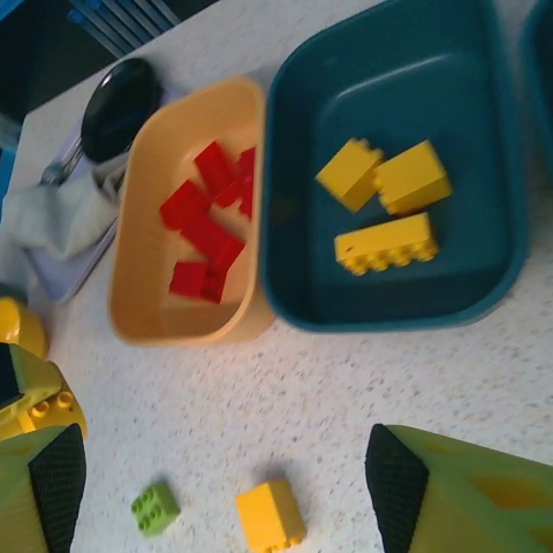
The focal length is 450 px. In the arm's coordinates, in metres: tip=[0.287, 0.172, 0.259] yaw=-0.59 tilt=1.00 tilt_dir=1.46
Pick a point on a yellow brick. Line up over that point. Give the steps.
Yellow brick: at (36, 410)
Spot straight below the gripper: (458, 455)
Gap right in the picture ≈ -0.197 m
Gap up in the picture ≈ 0.026 m
Picture right, in the arm's axes = (cos(yaw), sin(yaw)) = (cos(-0.59), sin(-0.59)) = (0.831, -0.556)
Picture up, in the arm's axes = (-sin(yaw), cos(yaw)) = (0.556, 0.831)
Move = gap right × picture right + gap up × picture up = -0.197 × (0.831, -0.556) + 0.026 × (0.556, 0.831) = (-0.149, 0.131) m
Target = tip + move = (0.287, 0.172) + (-0.149, 0.131) = (0.138, 0.303) m
Distance to move = √((-0.149)² + 0.131²) = 0.198 m
Lined up already (within 0.02 m)? 0.198 ≥ 0.02, so no
